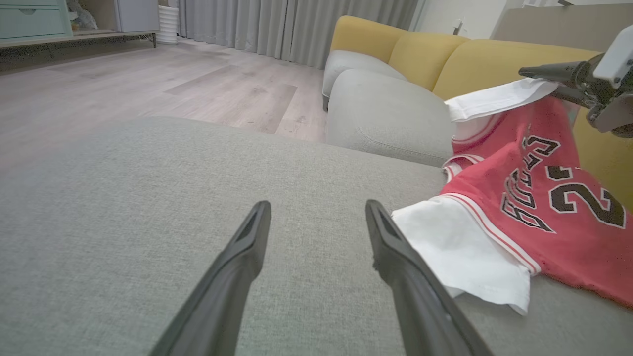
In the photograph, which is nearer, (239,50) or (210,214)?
(210,214)

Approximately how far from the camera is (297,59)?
10.701 feet

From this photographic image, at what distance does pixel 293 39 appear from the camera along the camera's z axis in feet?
10.288

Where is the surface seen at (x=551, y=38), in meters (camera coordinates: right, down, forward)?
(1.111, -0.709, 1.072)

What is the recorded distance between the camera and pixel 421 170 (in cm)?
38.1

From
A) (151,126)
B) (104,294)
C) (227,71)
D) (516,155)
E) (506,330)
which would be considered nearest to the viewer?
(104,294)

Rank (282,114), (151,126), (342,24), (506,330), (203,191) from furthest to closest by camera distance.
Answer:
(342,24), (282,114), (151,126), (203,191), (506,330)

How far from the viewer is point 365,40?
239.7cm

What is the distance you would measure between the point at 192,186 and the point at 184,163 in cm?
4.5

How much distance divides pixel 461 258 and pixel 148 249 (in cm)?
24.8

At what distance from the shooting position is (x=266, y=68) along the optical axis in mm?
2564

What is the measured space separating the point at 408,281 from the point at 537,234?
0.903ft

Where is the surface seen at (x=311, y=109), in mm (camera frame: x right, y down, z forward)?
(-32, -575, 1747)

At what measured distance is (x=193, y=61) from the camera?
2184 mm

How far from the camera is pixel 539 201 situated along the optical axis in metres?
0.287

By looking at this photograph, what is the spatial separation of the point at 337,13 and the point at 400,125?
3094mm

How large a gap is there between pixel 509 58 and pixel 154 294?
51.37 inches

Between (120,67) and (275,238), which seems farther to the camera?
(120,67)

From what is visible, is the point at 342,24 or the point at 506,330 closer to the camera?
the point at 506,330

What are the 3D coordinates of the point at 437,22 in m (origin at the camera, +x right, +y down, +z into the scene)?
(1.164, -1.596, 2.253)

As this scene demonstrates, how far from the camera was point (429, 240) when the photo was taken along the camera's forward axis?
21.6 centimetres

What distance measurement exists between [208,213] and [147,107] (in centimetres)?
132.7

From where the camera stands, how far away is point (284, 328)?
0.459 feet
